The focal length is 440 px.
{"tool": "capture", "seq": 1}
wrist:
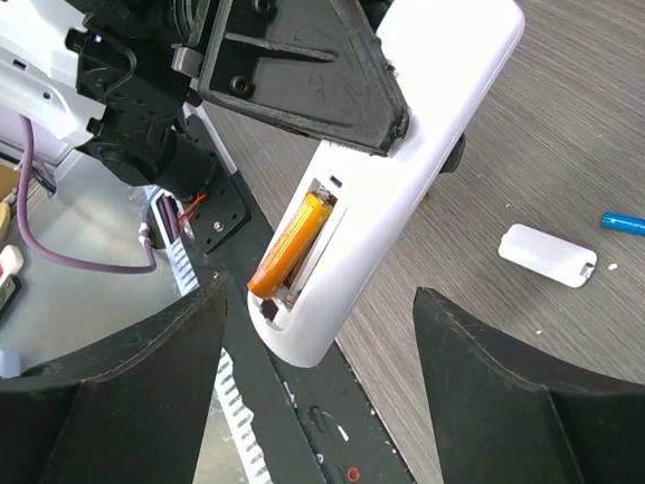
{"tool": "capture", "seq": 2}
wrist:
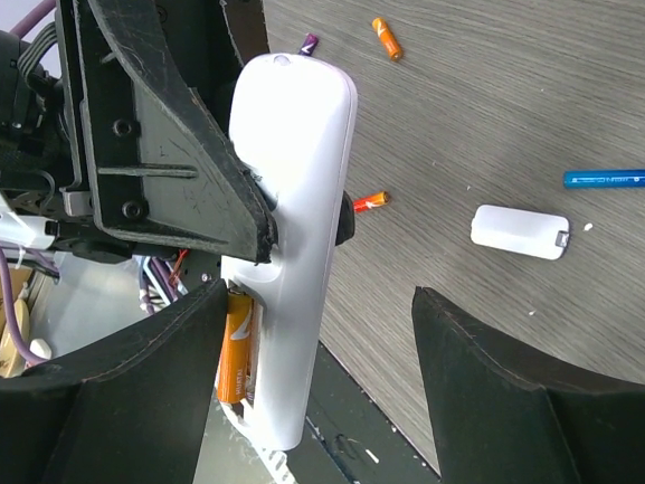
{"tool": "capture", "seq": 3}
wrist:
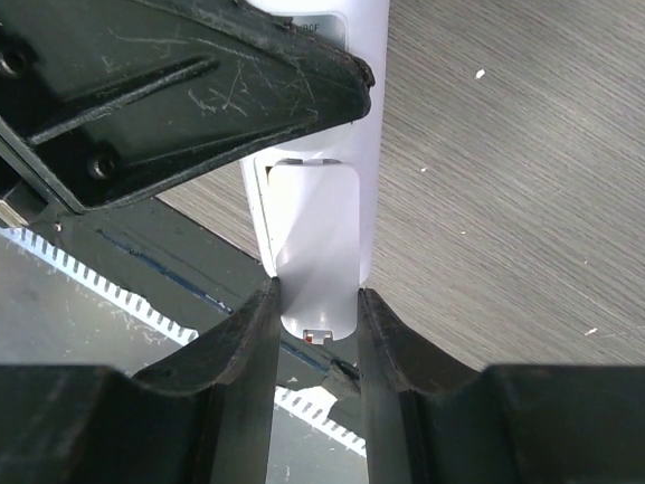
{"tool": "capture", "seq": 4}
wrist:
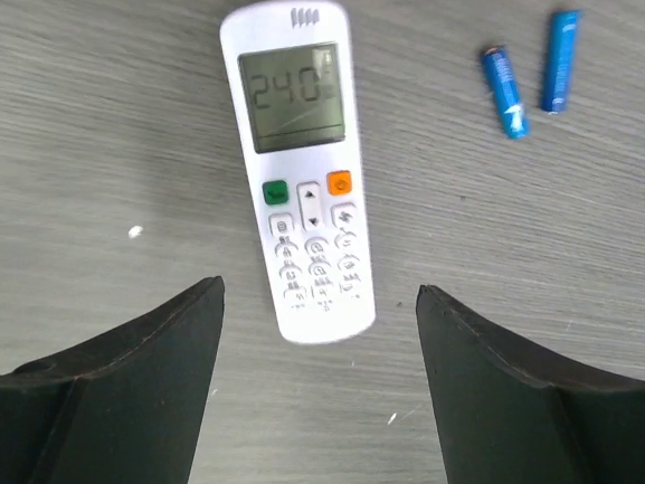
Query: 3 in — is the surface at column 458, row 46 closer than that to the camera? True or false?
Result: False.
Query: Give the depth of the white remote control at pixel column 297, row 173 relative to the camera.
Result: 6.8 in.
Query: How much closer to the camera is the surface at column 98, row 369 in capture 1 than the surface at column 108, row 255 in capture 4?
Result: 4.5 in.
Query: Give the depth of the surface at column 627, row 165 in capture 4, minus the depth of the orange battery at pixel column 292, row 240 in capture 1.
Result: 3.1 in.
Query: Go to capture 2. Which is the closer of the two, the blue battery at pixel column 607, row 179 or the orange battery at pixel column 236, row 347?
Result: The orange battery.
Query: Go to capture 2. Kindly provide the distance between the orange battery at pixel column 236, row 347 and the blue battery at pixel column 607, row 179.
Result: 8.9 in.
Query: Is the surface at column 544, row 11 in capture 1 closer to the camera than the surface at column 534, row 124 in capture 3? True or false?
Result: False.
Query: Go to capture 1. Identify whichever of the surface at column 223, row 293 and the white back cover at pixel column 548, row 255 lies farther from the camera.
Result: The white back cover at pixel column 548, row 255.
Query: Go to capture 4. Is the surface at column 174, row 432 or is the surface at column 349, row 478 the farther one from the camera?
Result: The surface at column 349, row 478.
